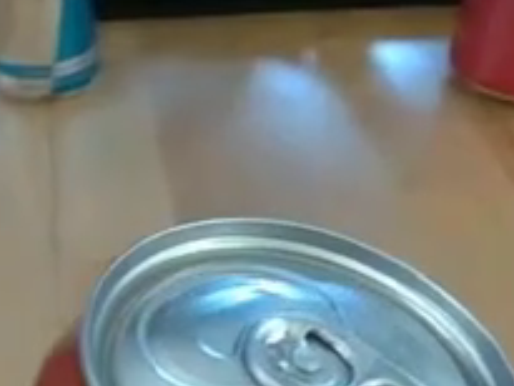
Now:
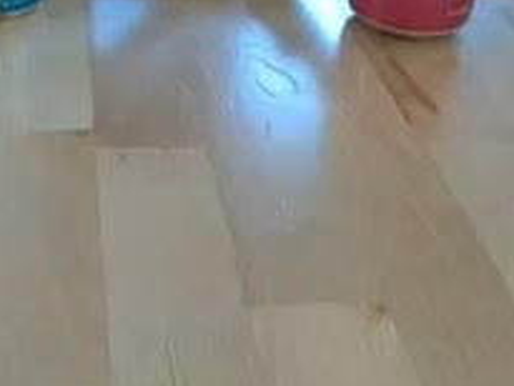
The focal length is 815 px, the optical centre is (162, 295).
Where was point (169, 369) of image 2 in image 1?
out of view
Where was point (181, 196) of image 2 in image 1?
hidden
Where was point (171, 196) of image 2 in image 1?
hidden
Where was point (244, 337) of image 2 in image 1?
out of view
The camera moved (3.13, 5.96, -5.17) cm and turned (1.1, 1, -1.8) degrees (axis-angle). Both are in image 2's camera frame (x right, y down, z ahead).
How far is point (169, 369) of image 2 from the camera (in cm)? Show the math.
Same point in image 1: out of view, so can't triangulate
Depth ≈ 25.0 cm
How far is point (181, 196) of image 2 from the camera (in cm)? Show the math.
Same point in image 1: hidden, so can't triangulate
Depth ≈ 31.6 cm
